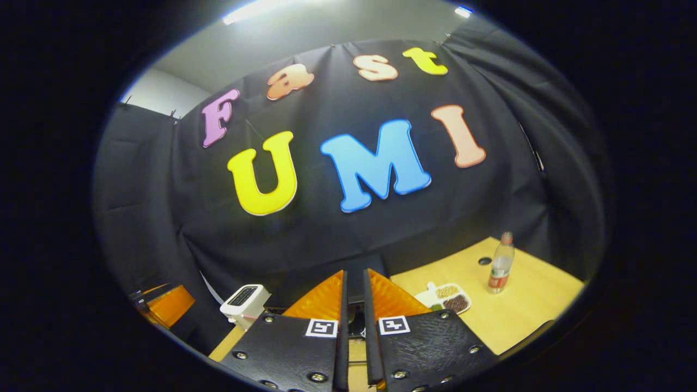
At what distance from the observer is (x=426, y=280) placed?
52.3 centimetres

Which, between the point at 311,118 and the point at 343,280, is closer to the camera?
the point at 343,280

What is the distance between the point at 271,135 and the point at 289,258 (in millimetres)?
542

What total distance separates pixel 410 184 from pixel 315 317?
0.554 m

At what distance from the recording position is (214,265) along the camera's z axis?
1.737 ft

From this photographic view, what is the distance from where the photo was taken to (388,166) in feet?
1.837

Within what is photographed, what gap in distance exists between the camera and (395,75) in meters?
0.523

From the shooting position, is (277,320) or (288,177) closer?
(277,320)

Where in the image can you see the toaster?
(244, 302)

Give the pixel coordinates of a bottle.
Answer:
(500, 270)

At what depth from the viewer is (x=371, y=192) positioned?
0.576 m

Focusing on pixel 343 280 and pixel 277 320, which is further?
pixel 343 280

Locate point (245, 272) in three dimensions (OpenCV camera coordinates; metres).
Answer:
(-0.445, 0.354, 0.587)

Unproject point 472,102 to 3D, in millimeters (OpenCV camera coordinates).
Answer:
(539, -485, 492)

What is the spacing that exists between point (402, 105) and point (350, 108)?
0.193 m

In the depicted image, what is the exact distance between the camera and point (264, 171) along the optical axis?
58.4cm

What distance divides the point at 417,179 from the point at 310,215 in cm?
39.7

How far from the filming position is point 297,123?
0.564 m

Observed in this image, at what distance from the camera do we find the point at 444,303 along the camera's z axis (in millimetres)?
359
